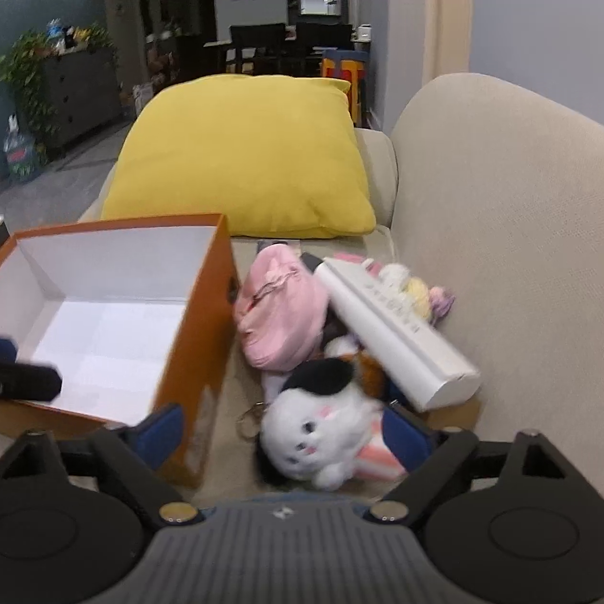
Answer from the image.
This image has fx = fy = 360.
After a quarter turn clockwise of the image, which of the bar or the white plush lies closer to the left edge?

the white plush

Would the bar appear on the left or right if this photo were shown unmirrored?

right

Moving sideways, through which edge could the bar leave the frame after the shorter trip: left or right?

right

